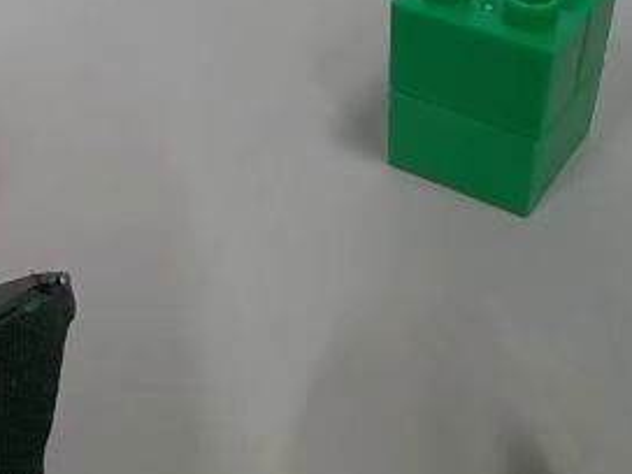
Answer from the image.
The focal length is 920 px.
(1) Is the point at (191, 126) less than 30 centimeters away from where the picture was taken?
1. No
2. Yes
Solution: 2.
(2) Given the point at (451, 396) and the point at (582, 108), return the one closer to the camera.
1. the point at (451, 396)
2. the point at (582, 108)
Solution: 1.
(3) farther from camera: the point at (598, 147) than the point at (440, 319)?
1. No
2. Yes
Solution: 2.
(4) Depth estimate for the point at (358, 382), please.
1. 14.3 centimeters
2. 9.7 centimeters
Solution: 1.
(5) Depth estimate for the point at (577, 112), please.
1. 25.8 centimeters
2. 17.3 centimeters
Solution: 2.
